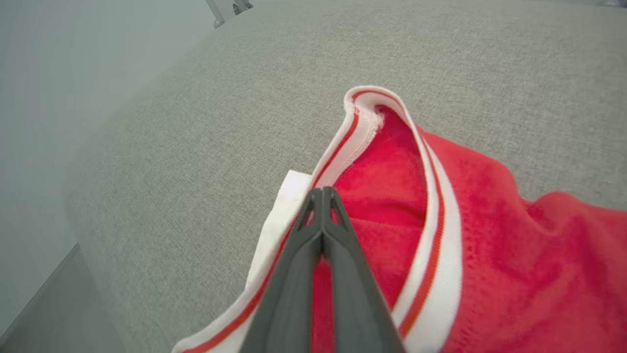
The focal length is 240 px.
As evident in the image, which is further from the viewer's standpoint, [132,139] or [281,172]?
[132,139]

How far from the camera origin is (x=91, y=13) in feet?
1.685

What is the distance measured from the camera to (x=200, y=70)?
31.8 centimetres

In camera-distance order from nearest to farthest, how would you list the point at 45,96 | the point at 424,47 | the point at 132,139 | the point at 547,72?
the point at 547,72, the point at 424,47, the point at 132,139, the point at 45,96

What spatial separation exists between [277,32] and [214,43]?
0.117 metres

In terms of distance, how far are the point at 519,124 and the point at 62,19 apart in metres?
0.797

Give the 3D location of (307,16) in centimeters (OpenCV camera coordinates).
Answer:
(-0.7, -21.0, 31.5)

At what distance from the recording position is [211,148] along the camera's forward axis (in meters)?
0.220

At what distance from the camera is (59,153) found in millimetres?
520

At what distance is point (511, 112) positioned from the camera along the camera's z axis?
0.485 feet

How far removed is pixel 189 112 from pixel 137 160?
0.075 metres

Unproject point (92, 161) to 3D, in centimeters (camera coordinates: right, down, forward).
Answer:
(-27.8, -1.7, 29.4)

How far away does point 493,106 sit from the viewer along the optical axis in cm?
15.3

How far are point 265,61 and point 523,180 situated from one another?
26.2 centimetres

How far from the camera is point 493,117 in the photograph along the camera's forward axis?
0.488ft

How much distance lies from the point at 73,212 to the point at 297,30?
342mm

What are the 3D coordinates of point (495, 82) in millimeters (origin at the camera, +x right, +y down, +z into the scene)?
(128, -65, 163)

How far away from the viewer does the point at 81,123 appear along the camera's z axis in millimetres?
547

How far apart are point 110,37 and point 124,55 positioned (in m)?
0.046

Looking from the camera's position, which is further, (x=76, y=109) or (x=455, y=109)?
(x=76, y=109)

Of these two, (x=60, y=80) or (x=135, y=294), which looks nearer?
(x=135, y=294)

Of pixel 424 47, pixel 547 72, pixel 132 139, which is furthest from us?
pixel 132 139

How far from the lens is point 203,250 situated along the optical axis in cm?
16.8
